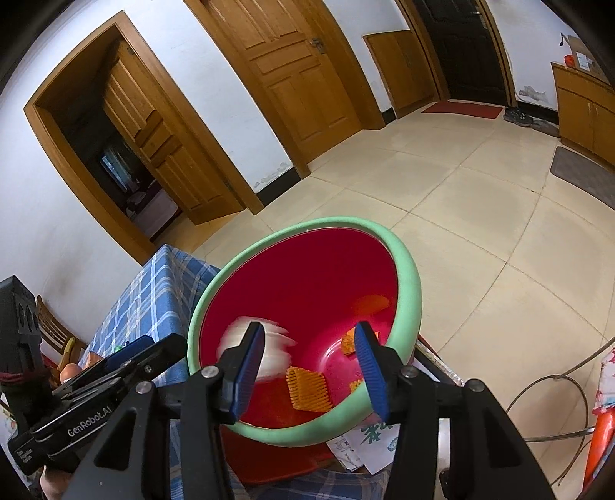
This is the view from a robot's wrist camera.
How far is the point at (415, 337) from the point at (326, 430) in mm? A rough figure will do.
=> 83 mm
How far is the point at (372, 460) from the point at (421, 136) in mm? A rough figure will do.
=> 1870 mm
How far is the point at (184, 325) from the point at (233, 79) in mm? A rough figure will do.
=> 1590 mm
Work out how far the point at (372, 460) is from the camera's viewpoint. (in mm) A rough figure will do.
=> It's roughly 261 mm from the lens.
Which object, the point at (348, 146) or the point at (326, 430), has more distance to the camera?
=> The point at (348, 146).
